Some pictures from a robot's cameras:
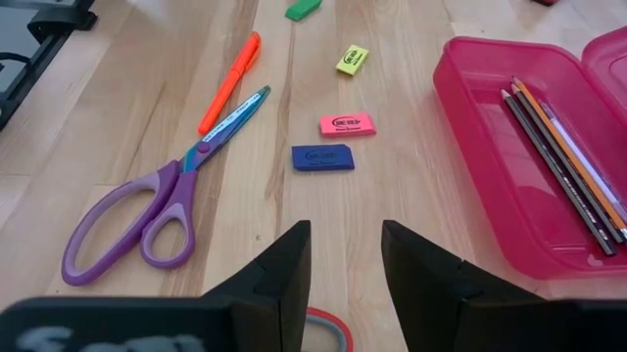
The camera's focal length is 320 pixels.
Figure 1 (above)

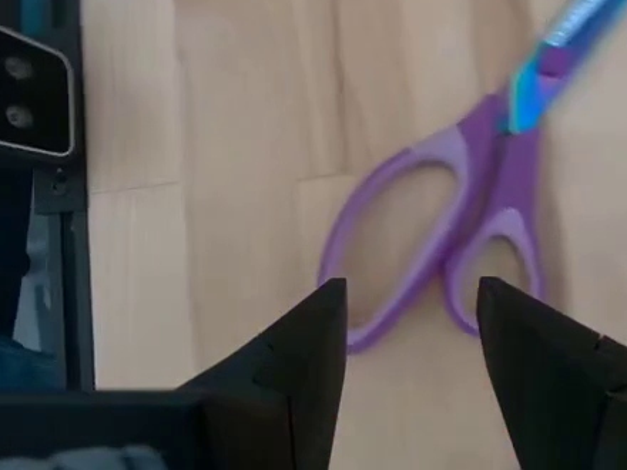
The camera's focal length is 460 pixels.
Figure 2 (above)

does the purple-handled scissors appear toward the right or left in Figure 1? left
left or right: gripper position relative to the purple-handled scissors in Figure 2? left
